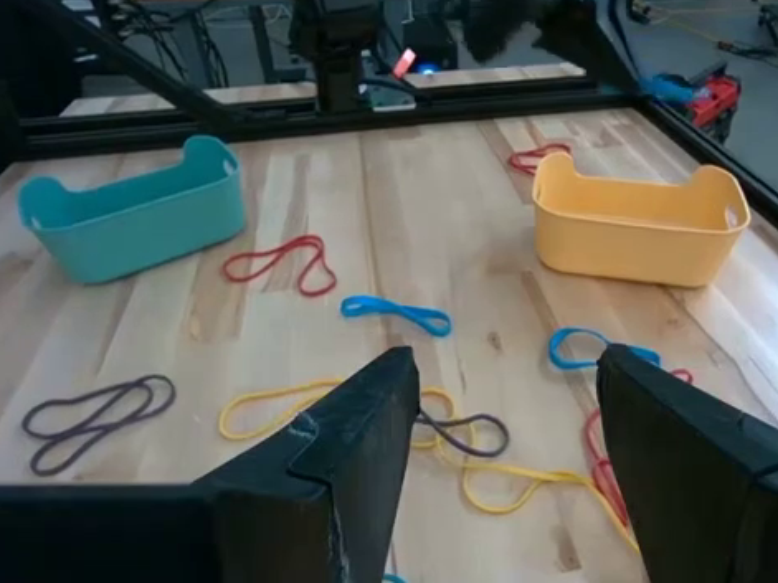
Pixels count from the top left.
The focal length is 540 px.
Q: Which way is the teal basket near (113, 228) from the fingertips, left or right, and how far?
(A) right 27 centimeters (B) left 27 centimeters
A: B
Q: Forward distance along the approach axis, fingertips to the yellow plastic tub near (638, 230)?
(A) 27 centimeters (B) 99 centimeters (C) 41 centimeters (D) 64 centimeters
A: A
Q: does the tool need to go right to center on the yellow plastic tub
(A) Yes (B) No
A: A
Q: Estimate how much forward motion is left before the fingertips draw even with the teal basket.
(A) 53 centimeters (B) 28 centimeters
A: B
